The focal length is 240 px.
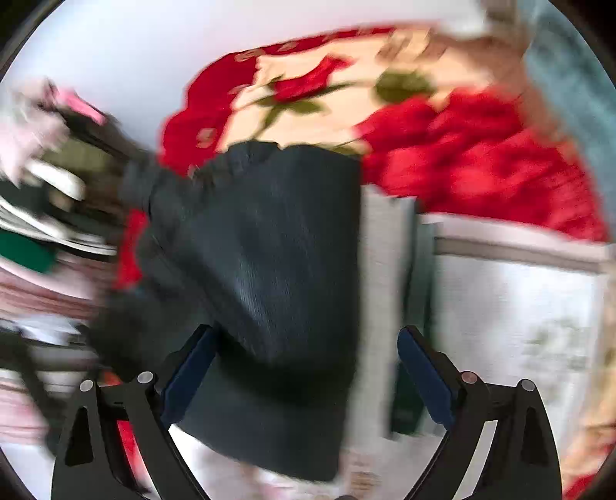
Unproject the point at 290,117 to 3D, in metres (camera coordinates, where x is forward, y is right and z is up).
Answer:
(0.325, -0.024, 0.223)

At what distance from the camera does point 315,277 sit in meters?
0.104

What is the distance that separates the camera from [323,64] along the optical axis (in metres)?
0.330

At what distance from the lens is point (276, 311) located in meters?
0.098

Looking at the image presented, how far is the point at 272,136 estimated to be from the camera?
32.9 cm

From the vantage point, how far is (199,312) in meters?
0.112

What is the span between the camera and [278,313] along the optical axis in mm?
97

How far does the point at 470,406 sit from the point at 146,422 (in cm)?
9.6

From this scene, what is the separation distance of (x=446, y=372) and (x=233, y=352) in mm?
92

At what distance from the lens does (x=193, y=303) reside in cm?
11.5

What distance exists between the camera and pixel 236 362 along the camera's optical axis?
0.333 ft

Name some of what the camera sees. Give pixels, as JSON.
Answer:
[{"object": "jacket", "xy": [277, 269]}]

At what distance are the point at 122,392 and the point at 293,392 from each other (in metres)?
0.075

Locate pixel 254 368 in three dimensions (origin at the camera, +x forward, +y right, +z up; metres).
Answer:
(0.099, -0.023, -0.050)
